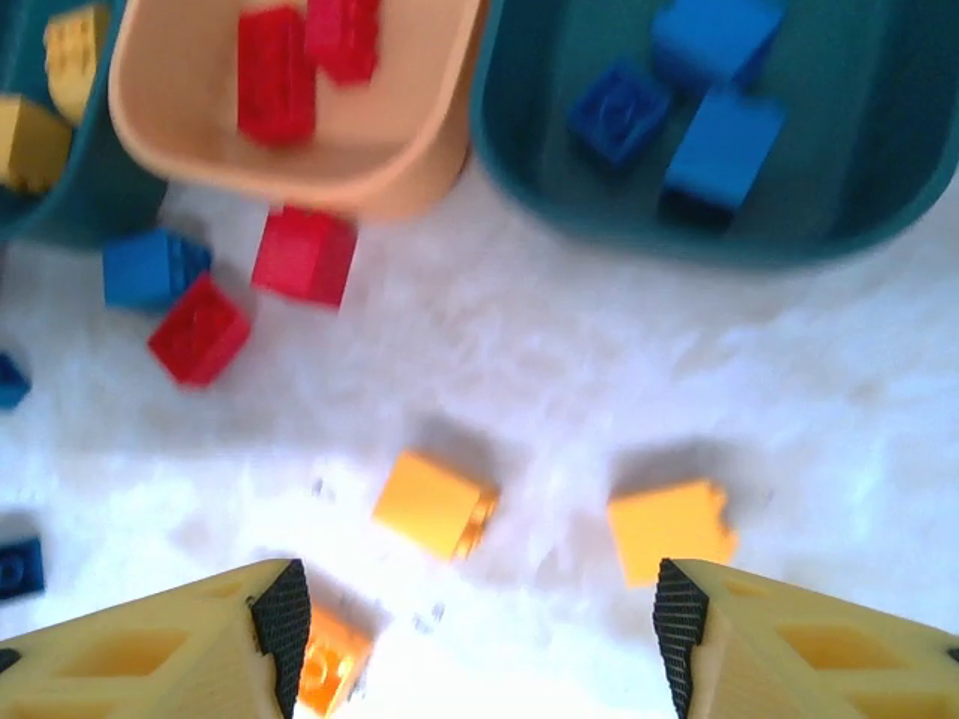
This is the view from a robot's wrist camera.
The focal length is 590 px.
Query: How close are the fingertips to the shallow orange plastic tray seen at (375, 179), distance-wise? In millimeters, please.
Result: I'd put it at 175 millimeters.
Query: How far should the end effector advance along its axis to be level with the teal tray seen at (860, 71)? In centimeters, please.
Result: 20.7 centimeters or so.
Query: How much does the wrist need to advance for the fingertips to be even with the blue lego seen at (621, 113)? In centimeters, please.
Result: Estimated 20.5 centimeters.
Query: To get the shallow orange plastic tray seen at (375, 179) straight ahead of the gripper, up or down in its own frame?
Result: You'd move up.
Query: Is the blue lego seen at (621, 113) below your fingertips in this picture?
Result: No.
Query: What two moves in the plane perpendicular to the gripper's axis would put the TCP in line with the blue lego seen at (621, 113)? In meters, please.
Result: It's 0.061 meters right and 0.061 meters up in the gripper's frame.
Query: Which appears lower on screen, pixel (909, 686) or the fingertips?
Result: In the frame, pixel (909, 686) appears lower than the fingertips.
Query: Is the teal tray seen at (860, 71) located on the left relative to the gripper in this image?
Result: No.
